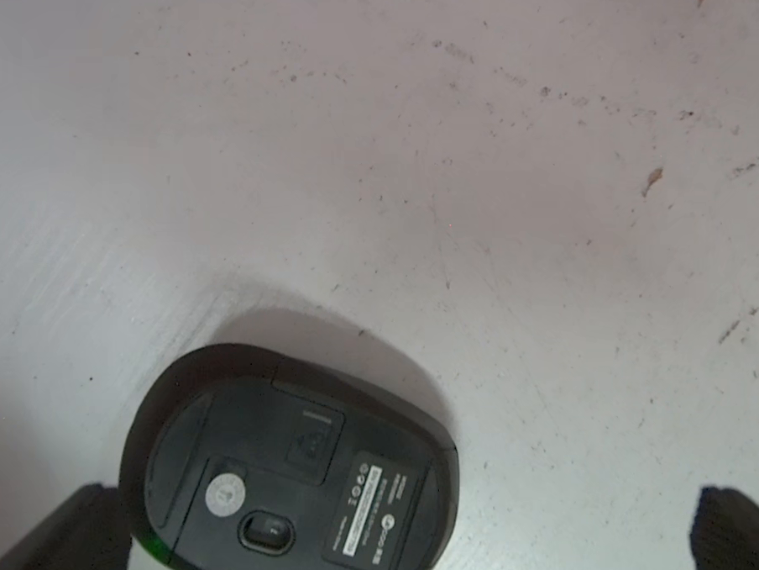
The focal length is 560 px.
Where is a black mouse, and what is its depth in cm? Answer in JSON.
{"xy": [287, 486], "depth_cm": 15.6}
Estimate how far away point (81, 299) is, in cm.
18.0
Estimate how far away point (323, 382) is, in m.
0.163
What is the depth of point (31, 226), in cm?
17.9
